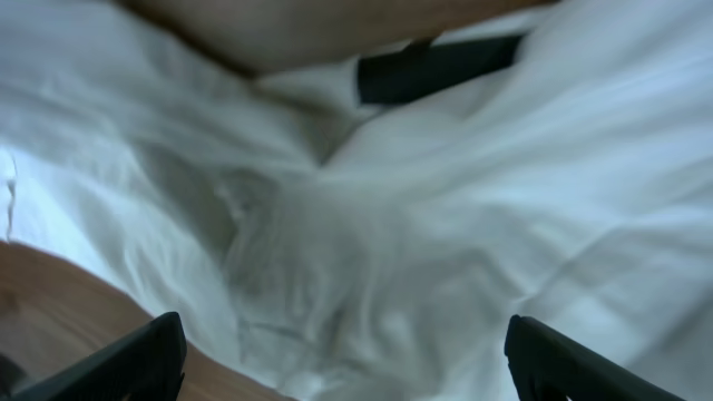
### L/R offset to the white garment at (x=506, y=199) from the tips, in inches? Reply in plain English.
The off-center distance of the white garment at (x=506, y=199) from the gripper centerline is 2.4 inches to the right.

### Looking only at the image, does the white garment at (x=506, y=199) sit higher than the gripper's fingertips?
Yes.

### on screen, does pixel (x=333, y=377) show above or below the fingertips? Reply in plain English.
In the camera image, pixel (x=333, y=377) is below the fingertips.

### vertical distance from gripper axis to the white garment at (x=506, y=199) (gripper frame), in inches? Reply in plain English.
Viewed through the wrist-mounted camera, the white garment at (x=506, y=199) is displaced vertically from the gripper's boresight by 0.5 inches up.

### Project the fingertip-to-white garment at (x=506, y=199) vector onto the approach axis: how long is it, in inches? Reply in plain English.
To be level with the white garment at (x=506, y=199), the gripper must still advance 2.3 inches.

